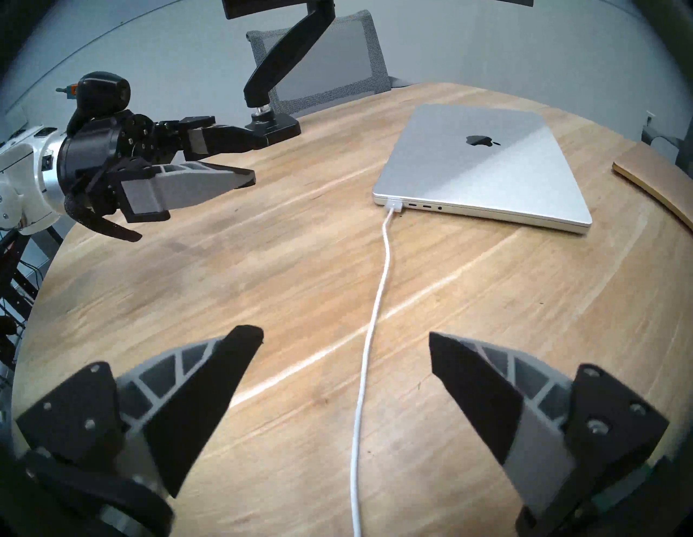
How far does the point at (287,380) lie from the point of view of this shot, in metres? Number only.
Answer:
0.175
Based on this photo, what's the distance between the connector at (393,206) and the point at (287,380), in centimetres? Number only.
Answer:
19.1
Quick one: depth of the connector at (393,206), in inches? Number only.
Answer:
10.6
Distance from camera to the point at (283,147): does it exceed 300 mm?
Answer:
Yes.
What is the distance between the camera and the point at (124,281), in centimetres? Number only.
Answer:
27.1
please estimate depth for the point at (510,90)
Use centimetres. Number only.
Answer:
191.2
